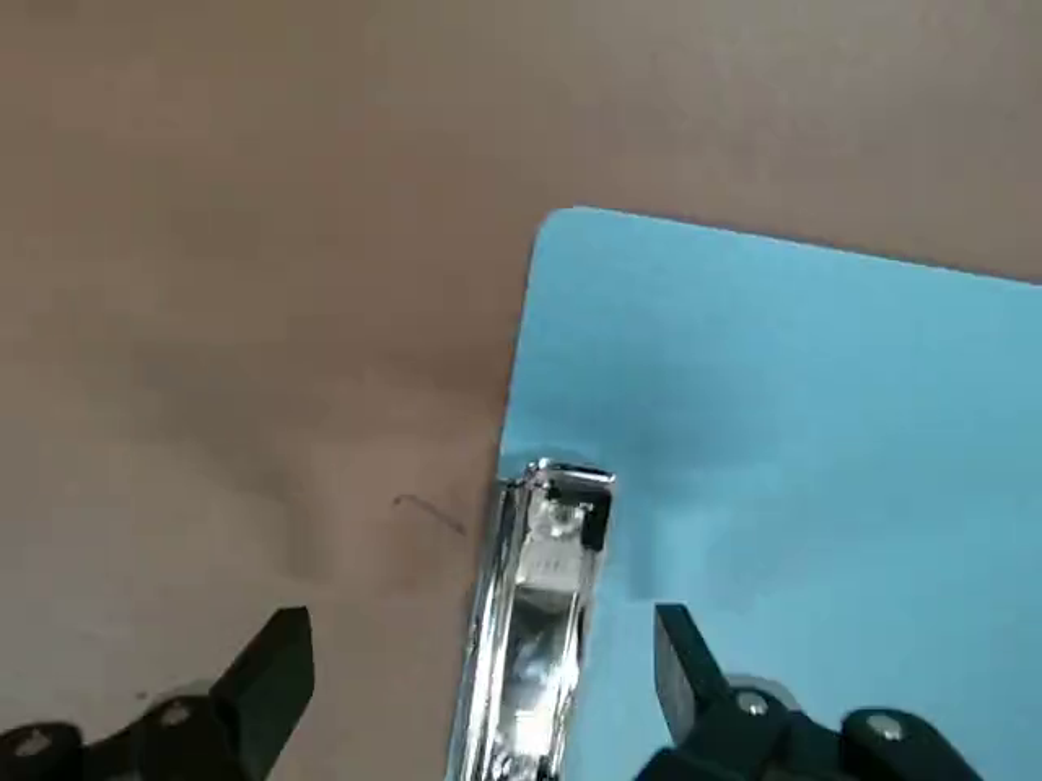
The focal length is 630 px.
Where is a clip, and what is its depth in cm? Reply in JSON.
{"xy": [546, 612], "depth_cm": 16.0}
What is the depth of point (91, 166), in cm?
14.7
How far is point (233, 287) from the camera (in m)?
0.15
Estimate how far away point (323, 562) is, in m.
0.16
